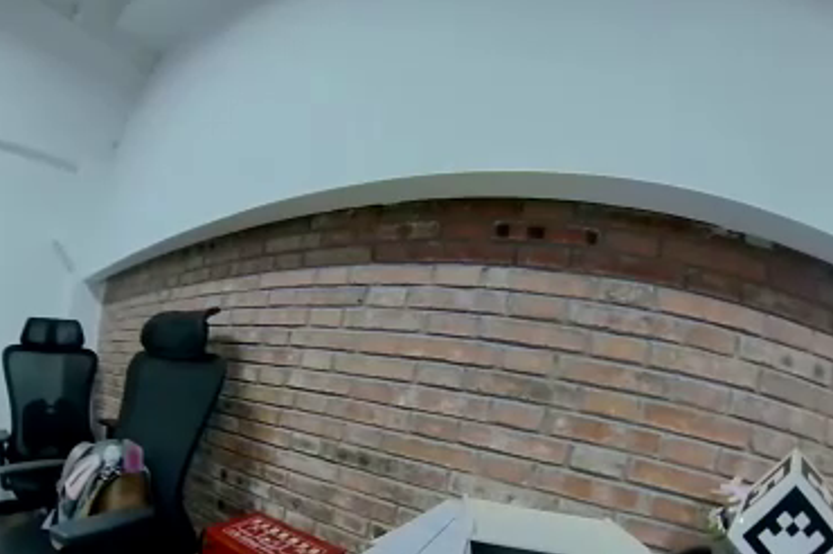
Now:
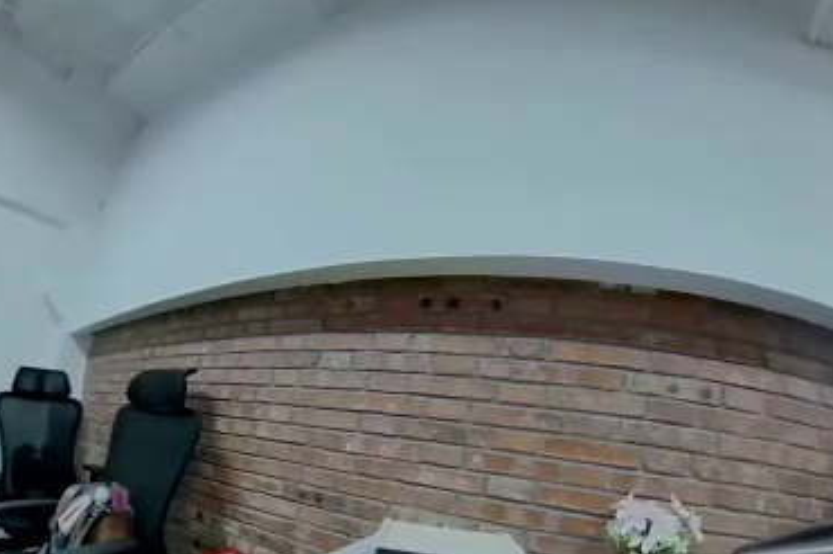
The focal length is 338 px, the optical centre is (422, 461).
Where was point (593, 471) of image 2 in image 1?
[696, 448]
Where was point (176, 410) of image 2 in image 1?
[196, 357]
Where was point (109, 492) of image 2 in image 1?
[120, 450]
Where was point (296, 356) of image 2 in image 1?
[337, 292]
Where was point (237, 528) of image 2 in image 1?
[267, 490]
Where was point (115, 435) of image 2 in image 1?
[130, 386]
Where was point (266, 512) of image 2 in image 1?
[301, 473]
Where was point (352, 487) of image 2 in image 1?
[404, 449]
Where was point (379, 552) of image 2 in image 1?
[473, 546]
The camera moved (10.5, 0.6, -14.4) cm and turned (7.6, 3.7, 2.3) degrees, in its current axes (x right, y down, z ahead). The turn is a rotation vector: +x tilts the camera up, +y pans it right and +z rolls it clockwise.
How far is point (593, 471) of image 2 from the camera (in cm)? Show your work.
Same point in image 1: (696, 448)
Lens distortion: too large to triangulate
Estimated depth: about 74.6 cm
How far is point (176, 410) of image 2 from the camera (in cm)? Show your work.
Same point in image 1: (196, 357)
Lens distortion: too large to triangulate
Estimated depth: about 100.0 cm
